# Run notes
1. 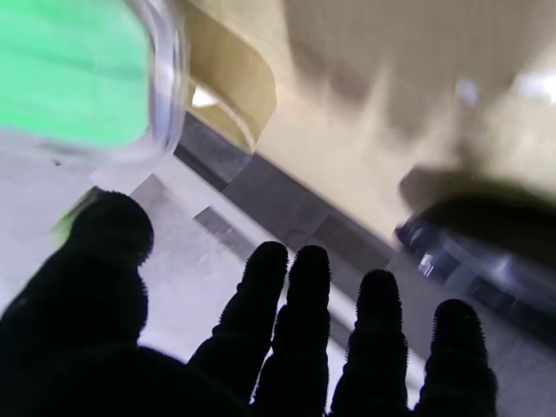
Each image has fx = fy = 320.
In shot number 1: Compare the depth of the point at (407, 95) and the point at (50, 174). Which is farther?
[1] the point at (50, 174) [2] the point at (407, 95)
[1] the point at (50, 174)
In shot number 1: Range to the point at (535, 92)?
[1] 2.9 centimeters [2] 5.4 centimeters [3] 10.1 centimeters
[3] 10.1 centimeters
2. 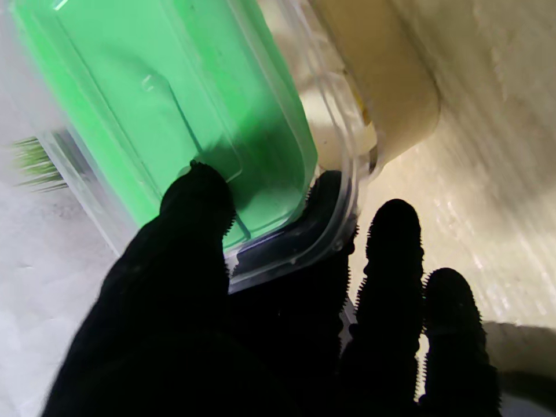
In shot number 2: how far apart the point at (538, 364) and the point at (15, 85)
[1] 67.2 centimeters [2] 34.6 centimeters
[1] 67.2 centimeters
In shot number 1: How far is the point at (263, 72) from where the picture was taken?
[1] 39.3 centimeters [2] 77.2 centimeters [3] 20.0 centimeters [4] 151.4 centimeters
[3] 20.0 centimeters
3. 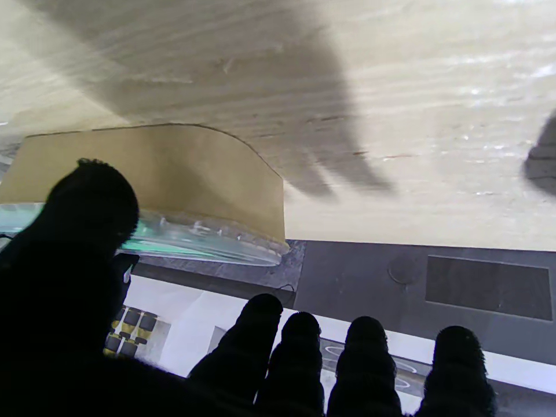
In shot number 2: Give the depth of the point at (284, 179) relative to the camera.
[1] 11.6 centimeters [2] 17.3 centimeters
[1] 11.6 centimeters
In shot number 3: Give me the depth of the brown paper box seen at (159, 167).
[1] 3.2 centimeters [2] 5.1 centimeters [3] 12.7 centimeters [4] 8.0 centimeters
[3] 12.7 centimeters
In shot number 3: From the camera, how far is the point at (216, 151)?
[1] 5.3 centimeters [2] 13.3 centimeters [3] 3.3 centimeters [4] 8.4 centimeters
[2] 13.3 centimeters
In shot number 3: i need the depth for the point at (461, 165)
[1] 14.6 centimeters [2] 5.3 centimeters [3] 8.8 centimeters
[1] 14.6 centimeters
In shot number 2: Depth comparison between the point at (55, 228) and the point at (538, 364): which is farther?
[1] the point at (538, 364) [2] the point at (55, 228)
[2] the point at (55, 228)
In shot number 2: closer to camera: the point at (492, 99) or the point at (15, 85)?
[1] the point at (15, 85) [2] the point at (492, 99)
[2] the point at (492, 99)
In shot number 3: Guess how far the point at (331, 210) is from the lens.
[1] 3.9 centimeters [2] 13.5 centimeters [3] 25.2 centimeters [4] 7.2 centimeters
[3] 25.2 centimeters
